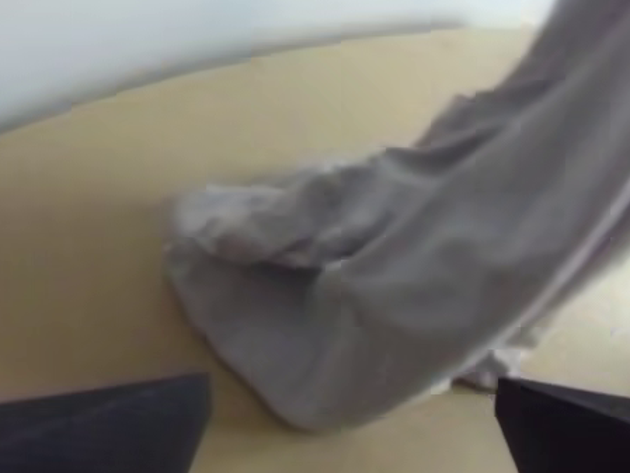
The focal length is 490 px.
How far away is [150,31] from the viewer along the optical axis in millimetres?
600

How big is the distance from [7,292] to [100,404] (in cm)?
38.1

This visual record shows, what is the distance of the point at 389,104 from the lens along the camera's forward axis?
1.886 ft

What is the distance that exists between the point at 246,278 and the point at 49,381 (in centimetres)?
18.1

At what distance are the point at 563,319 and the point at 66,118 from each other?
1.890ft

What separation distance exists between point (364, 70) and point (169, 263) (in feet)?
1.228

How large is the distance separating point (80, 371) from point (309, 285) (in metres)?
0.194

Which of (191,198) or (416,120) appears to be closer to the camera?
(191,198)

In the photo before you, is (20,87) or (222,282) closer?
(222,282)

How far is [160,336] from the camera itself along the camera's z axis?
361 millimetres

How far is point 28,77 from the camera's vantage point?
539 millimetres

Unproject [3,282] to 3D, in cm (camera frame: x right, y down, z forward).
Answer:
(-27.9, 3.6, 36.7)

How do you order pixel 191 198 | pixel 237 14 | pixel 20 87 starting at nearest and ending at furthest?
1. pixel 191 198
2. pixel 20 87
3. pixel 237 14

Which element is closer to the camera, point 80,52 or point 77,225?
point 77,225

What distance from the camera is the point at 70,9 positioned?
0.507 meters

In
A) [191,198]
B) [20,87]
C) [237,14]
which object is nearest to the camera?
[191,198]

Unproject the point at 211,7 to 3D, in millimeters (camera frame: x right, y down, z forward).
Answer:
(-150, -323, 621)

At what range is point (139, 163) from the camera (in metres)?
0.468

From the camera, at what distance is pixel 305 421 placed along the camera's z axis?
0.323 metres

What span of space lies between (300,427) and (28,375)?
0.719 ft

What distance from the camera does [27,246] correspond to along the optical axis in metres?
0.393

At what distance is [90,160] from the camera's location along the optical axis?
18.23 inches

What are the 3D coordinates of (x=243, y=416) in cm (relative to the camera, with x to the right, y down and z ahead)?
(-5.3, 12.9, 33.2)
